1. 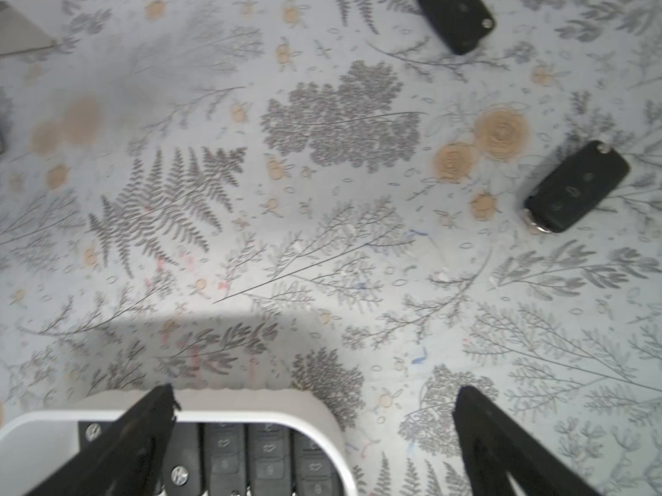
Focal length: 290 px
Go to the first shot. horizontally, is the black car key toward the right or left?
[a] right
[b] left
a

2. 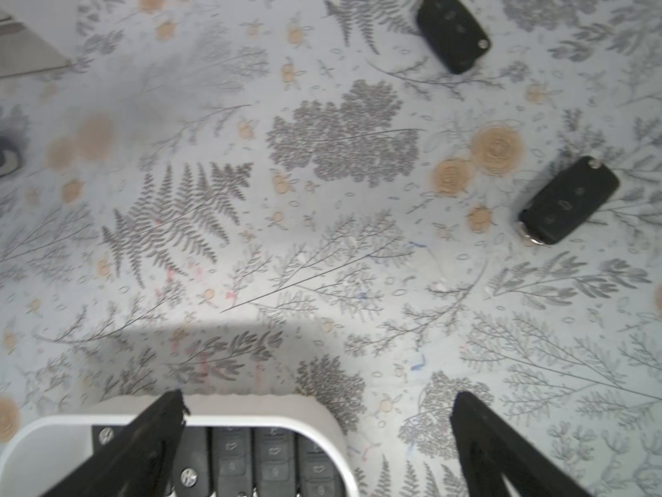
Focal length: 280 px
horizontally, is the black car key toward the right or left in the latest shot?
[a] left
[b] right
b

